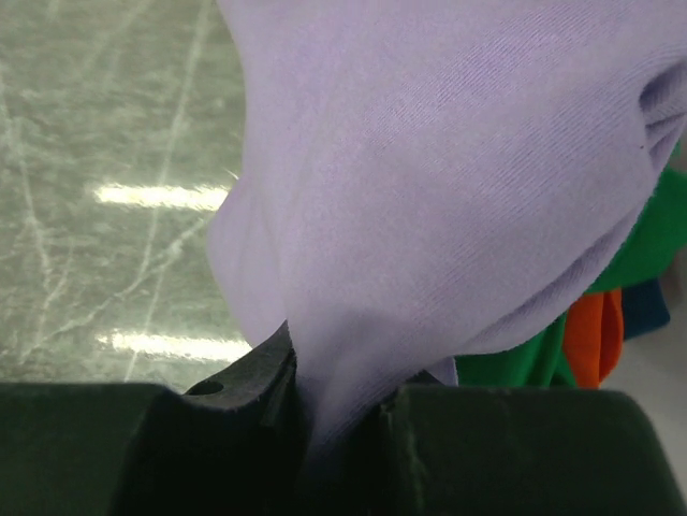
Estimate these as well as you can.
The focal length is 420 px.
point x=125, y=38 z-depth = 39.1 cm
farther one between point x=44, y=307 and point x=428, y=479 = point x=44, y=307
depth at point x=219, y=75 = 38.6 cm
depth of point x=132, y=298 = 41.8 cm
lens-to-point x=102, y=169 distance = 40.7 cm
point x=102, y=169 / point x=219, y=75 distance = 14.7 cm
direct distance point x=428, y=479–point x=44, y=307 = 51.4 cm
